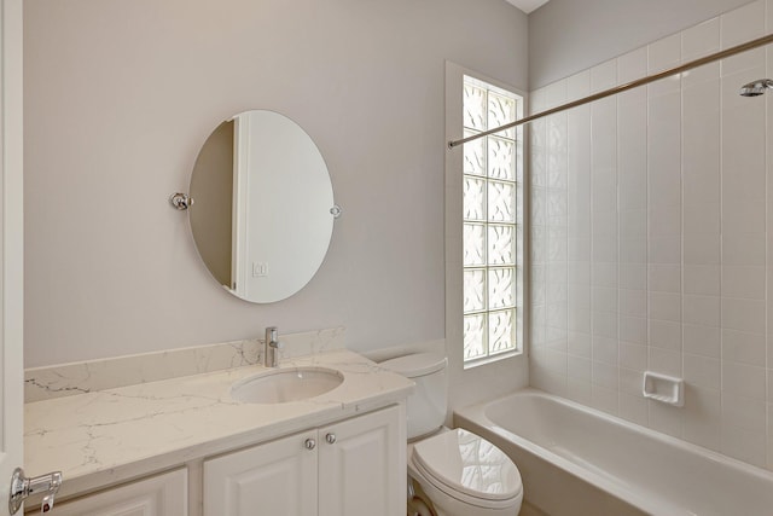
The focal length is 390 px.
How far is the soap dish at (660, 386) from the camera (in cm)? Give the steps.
Edge pixels: (642, 384), (684, 394)
Actual span ~ 20.6 cm
Apparent span = sqrt((684 - 642)**2 + (394 - 384)**2) = 43 px
Depth = focal length * actual span / apparent span = 390 * 20.6 / 43 = 186.8 cm
